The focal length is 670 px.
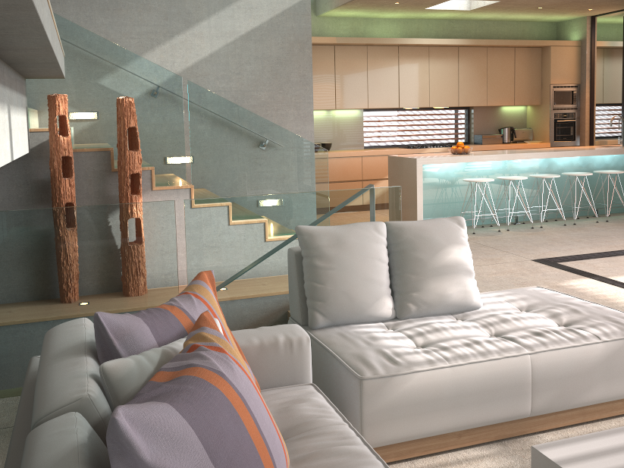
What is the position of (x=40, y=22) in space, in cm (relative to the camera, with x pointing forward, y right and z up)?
(233, -97, 75)

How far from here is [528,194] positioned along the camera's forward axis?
8733mm

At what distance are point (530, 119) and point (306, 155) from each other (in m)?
6.60

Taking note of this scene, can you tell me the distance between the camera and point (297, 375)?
103 inches

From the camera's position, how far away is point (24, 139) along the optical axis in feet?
15.8

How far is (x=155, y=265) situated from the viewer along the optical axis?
371 centimetres

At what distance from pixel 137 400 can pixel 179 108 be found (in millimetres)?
4534

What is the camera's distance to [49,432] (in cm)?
150

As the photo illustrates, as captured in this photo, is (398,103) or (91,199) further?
(398,103)

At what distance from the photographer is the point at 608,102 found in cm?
1149

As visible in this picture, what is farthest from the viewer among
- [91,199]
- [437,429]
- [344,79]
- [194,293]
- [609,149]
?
[344,79]

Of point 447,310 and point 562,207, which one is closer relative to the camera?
point 447,310

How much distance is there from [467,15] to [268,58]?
14.8 feet

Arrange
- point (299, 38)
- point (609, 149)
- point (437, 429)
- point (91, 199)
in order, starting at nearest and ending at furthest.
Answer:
1. point (437, 429)
2. point (91, 199)
3. point (299, 38)
4. point (609, 149)

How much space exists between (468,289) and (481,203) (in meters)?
5.00

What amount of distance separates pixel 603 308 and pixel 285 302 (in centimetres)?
172

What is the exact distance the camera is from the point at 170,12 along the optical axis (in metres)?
6.79

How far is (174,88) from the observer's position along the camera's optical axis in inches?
222

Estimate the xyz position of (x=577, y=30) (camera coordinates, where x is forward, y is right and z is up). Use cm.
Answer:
(1092, 442, 337)

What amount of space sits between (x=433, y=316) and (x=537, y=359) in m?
0.65

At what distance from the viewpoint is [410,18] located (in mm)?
10449

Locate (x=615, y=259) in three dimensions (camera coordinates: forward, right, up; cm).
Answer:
(648, 292, -24)

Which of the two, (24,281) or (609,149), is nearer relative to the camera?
(24,281)
